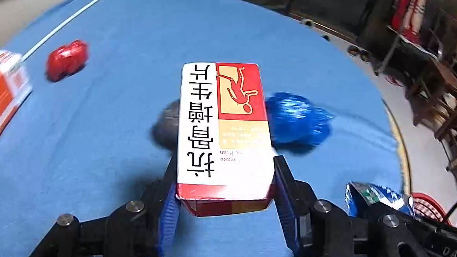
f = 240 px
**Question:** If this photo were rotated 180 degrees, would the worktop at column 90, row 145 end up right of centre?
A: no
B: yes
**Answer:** B

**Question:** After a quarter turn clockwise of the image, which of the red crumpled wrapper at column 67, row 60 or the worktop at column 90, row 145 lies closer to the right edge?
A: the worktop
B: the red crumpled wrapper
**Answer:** B

